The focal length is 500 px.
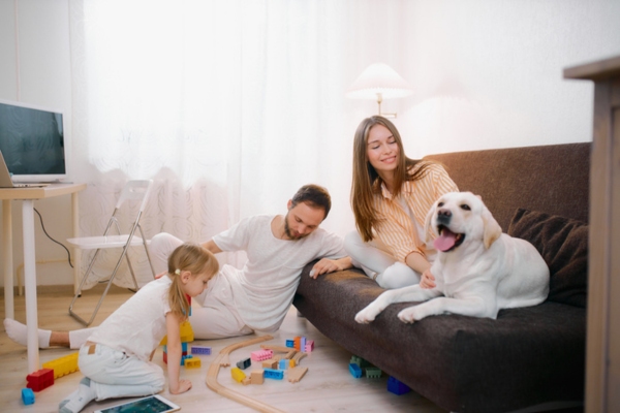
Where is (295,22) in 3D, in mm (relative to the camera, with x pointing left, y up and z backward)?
(102, 1259, -3434)

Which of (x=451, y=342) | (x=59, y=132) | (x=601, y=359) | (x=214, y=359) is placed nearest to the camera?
(x=601, y=359)

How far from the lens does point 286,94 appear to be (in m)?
3.43

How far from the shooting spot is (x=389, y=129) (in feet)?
6.76

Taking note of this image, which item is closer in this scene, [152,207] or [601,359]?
[601,359]

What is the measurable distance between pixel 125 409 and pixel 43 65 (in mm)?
2545

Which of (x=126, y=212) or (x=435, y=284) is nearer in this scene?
(x=435, y=284)

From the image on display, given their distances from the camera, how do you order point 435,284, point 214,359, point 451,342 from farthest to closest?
point 214,359, point 435,284, point 451,342

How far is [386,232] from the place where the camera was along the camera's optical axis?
2.04 m

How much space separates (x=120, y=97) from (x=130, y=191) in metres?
0.63

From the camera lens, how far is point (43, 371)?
180 cm

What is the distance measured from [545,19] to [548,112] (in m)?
0.42

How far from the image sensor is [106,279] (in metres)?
3.24

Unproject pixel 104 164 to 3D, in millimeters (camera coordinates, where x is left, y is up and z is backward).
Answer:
(1301, 266, -3191)

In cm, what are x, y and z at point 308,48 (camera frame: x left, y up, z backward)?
(1, 109, -346)

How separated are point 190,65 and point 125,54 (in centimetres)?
40

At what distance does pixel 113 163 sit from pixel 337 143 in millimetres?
1498

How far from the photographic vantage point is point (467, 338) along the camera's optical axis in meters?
1.26

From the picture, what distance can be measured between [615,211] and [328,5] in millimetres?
2933

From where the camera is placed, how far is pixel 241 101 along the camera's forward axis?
330 cm

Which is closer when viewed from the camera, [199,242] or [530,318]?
[530,318]

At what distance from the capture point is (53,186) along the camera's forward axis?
2314 millimetres

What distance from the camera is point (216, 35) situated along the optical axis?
3.29m
